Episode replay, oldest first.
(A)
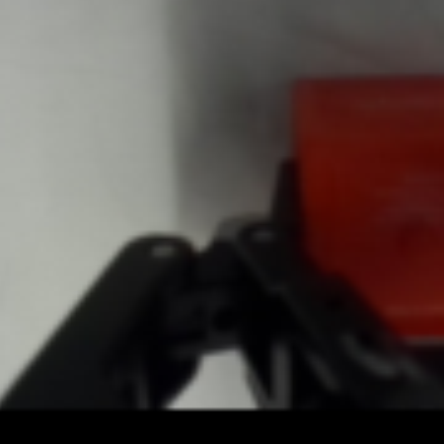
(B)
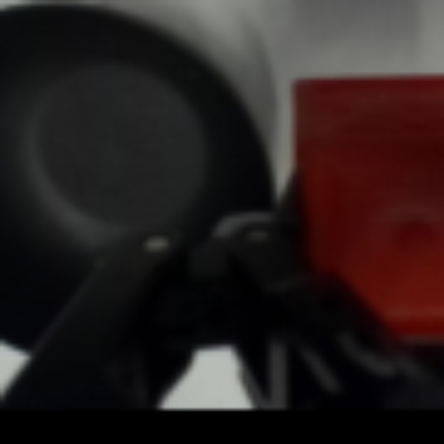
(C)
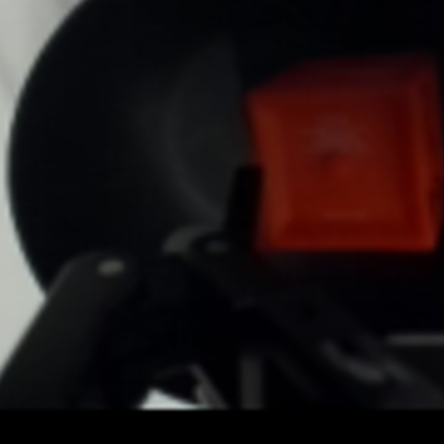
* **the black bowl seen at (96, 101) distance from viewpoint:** 22.0 centimetres
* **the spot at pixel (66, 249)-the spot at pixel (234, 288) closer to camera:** The spot at pixel (234, 288)
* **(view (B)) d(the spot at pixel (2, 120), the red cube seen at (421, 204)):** 25.1 centimetres
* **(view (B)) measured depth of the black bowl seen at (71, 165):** 33.5 centimetres
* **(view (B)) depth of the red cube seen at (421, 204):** 12.4 centimetres
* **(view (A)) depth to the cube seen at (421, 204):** 12.2 centimetres
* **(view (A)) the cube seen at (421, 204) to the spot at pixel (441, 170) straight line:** 0.9 centimetres
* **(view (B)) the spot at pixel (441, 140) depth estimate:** 11.7 centimetres
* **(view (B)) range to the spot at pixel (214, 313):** 11.8 centimetres
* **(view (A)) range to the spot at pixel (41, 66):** 17.1 centimetres
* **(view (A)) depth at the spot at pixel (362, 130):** 12.4 centimetres
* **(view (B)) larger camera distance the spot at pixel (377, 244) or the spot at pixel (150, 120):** The spot at pixel (150, 120)
